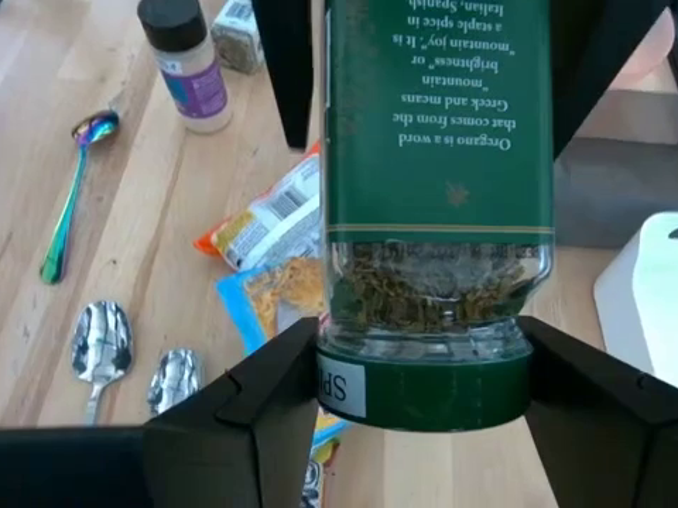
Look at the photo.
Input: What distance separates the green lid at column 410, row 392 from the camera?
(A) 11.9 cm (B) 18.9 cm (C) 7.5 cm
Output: C
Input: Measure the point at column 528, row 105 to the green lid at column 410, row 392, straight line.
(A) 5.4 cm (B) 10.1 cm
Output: A
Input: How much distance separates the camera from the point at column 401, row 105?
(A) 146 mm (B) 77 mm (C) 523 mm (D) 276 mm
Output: B
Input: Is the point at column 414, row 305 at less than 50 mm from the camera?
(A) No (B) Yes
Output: A
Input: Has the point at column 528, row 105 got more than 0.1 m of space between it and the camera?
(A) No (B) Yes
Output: A
